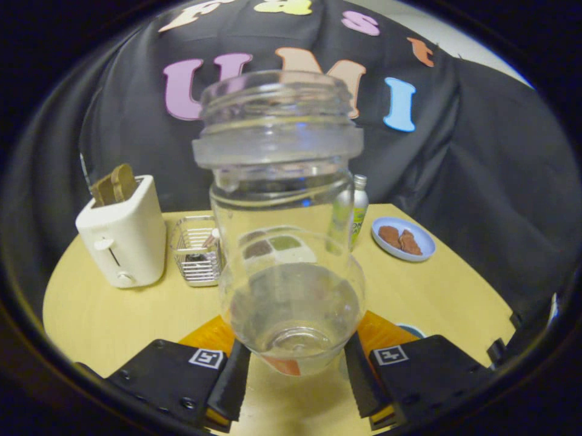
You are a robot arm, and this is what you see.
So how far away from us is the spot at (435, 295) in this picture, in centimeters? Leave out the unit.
28.6
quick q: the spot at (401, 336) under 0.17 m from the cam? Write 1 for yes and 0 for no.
1
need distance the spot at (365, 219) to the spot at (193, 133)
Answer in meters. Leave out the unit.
0.618
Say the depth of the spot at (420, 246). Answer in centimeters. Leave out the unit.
43.8
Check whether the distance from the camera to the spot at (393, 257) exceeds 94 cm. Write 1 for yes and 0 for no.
0
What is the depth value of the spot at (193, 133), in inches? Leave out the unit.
20.1
